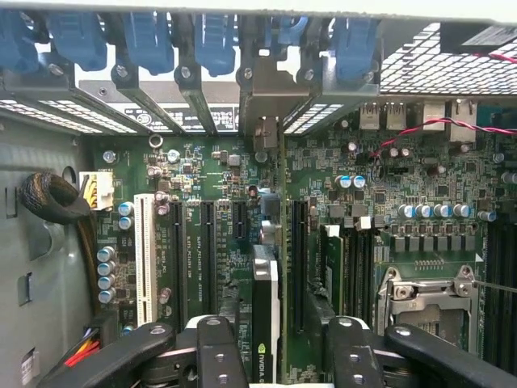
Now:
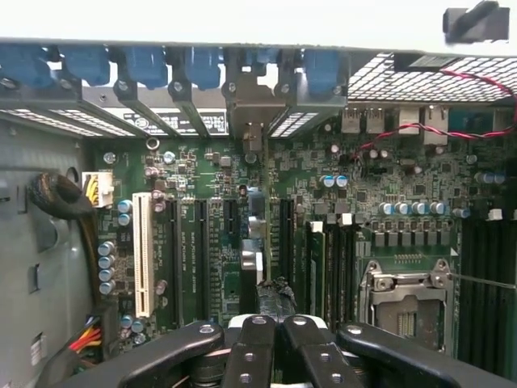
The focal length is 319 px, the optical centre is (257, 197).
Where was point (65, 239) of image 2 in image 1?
[60, 245]
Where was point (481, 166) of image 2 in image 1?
[509, 165]
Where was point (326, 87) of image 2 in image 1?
[357, 73]
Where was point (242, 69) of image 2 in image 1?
[260, 52]
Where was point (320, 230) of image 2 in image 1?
[336, 235]
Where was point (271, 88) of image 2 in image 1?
[293, 74]
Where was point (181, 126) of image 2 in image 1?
[186, 122]
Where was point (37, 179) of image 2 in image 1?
[28, 179]
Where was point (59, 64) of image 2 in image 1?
[48, 46]
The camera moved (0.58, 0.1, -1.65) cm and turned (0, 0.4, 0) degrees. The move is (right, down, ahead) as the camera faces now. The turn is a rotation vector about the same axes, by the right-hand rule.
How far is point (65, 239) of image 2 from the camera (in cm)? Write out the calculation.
Match in image 1: (60, 245)
Lens distortion: small
Corrected for the turn = (60, 245) rotated by (0, -0.4, 0) degrees = (57, 245)
Disparity in x = 57 - 65 = -8 px, too small to triangulate
Depth by eye ≈ 19.0 cm
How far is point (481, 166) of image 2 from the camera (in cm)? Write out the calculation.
Match in image 1: (509, 165)
Lens distortion: small
Corrected for the turn = (509, 165) rotated by (0, -0.4, 0) degrees = (505, 165)
Disparity in x = 505 - 481 = 24 px
Pixels from centre = 505 - 257 = 248 px
Depth = (focal length * move right - pixels from centre * move ahead) / disparity = (319 * 0.58 - 248 * (-1.65)) / 24 = (185.02 - (-409.2)) / 24 = 594.22 / 24 = 24.8 cm
